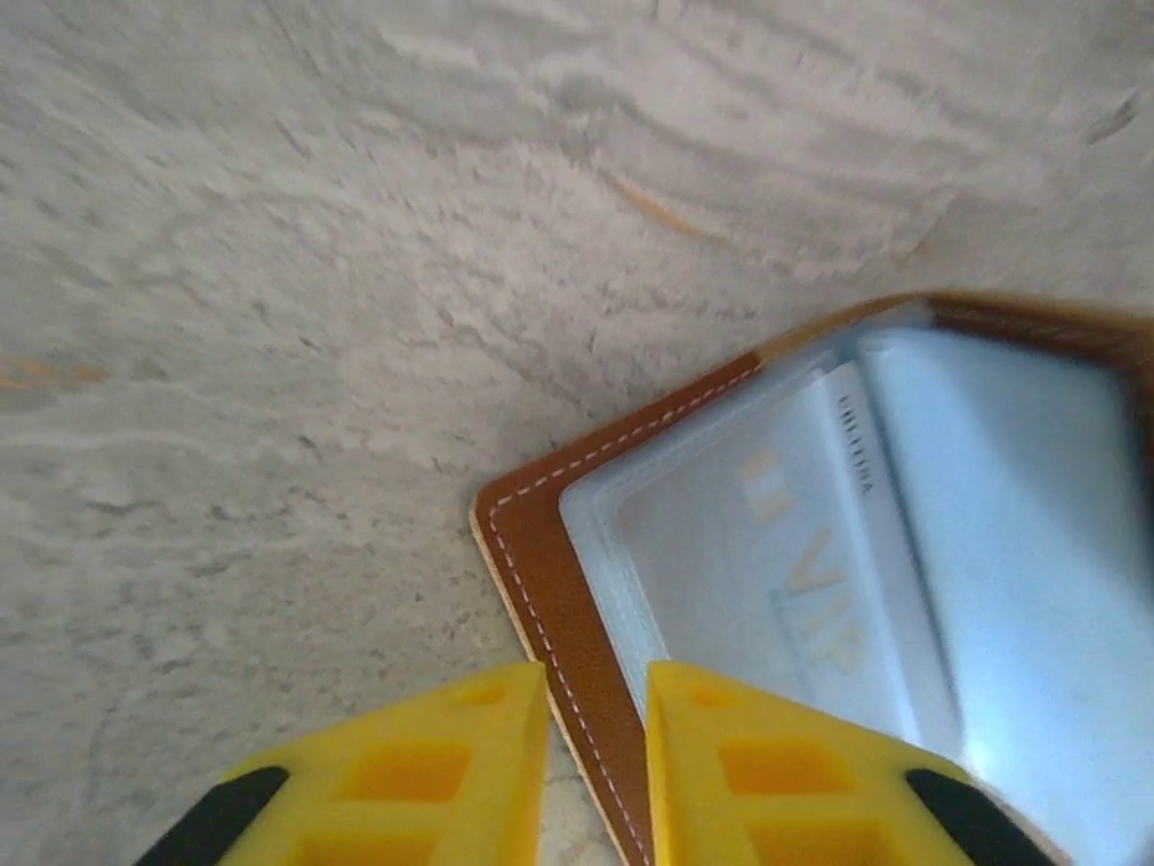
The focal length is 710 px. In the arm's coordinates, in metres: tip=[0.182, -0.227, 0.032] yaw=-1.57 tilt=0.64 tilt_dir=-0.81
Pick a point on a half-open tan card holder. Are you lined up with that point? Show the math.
Half-open tan card holder: at (579, 635)
Where the gripper would land, going straight down: (543, 661)
Gap right in the image ≈ 0.006 m
Gap up in the image ≈ 0.003 m
Image right, in the arm's axes = (cos(yaw), sin(yaw)) = (cos(-1.57), sin(-1.57)) = (0.001, -1.000)
Image up, in the arm's axes = (-sin(yaw), cos(yaw)) = (1.000, 0.001)
Move = gap right · image right + gap up · image up = 0.006 · (0.001, -1.000) + 0.003 · (1.000, 0.001) = (0.003, -0.006) m
Target = tip + move = (0.182, -0.227) + (0.003, -0.006) = (0.185, -0.233) m
Distance to move = √(0.003² + (-0.006)²) = 0.007 m
Lined up (within 0.02 m)? 0.007 < 0.02, so yes
